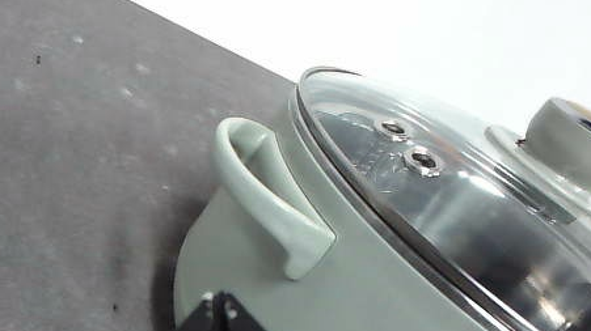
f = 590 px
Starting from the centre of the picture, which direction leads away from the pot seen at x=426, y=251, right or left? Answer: left
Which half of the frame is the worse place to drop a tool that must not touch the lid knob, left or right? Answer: right
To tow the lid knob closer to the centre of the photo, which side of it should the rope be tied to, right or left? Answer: left
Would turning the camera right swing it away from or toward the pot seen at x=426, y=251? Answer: toward
